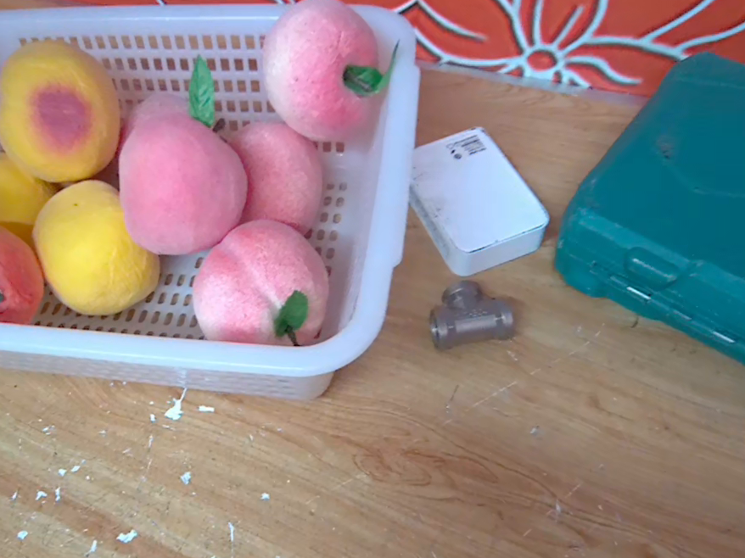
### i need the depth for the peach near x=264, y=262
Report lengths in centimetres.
~31.7 cm.

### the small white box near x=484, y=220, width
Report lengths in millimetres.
~76 mm.

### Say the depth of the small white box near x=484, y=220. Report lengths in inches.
~15.3 in.

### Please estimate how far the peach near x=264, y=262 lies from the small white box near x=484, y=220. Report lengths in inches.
~6.5 in.

